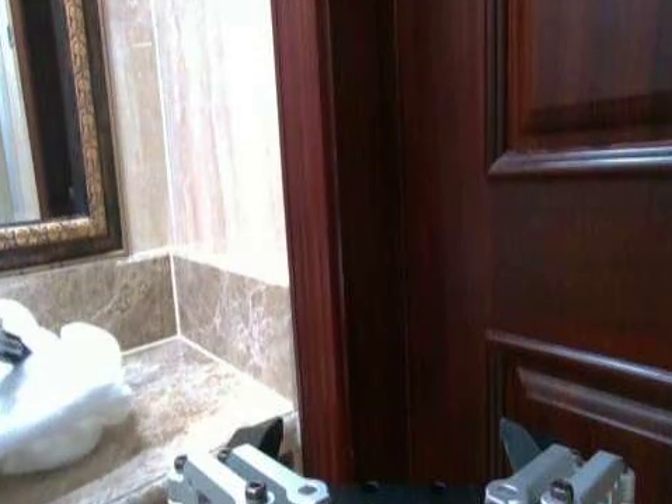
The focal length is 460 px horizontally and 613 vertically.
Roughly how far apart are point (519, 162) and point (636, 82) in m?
0.11

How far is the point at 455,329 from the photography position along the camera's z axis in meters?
0.52

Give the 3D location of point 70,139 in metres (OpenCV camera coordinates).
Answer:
(-0.401, -0.127, 0.731)

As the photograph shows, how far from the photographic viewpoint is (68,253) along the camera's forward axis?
736 mm

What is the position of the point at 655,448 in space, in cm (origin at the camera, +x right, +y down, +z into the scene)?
(27.7, 12.7, 36.8)

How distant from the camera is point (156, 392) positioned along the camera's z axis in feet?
2.14

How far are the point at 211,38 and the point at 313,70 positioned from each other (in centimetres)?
26.1

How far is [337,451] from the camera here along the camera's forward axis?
0.53m

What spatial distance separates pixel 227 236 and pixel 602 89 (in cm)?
51.2

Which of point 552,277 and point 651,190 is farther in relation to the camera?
point 552,277

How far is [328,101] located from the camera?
1.624ft

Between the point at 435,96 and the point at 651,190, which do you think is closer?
the point at 651,190

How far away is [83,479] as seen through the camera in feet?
1.58

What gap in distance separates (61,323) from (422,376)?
56.2 cm

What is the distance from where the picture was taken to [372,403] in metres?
0.55

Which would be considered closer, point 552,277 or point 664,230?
point 664,230

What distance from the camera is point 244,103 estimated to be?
2.055 feet

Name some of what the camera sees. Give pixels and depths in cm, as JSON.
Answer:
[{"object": "towel", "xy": [37, 402], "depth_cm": 47.8}]
